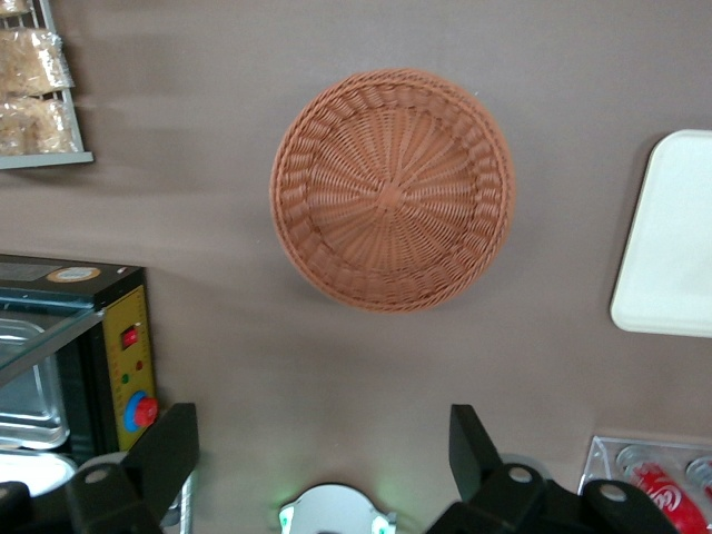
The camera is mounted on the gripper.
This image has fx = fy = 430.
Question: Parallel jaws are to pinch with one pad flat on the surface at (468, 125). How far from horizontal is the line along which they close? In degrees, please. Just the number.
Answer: 29

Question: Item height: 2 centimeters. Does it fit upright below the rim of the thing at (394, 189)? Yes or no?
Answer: Yes

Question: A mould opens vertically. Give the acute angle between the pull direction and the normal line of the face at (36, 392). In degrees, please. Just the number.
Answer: 6

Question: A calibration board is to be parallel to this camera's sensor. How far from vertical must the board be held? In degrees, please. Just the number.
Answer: 72

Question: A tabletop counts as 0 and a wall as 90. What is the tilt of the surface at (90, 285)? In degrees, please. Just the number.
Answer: 90

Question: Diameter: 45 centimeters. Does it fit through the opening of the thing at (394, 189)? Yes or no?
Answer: No

